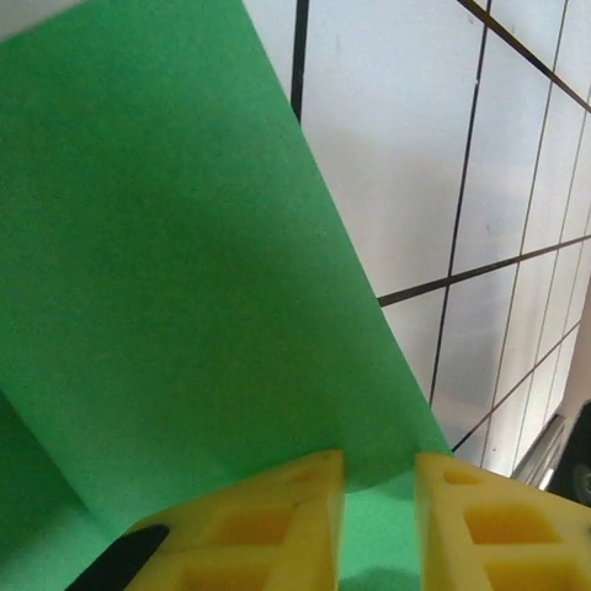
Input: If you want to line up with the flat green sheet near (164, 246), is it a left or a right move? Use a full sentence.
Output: To reach the flat green sheet near (164, 246), the hand has to go left.
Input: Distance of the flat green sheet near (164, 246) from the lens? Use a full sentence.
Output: Measured from the camera, the flat green sheet near (164, 246) is 0.074 m away.
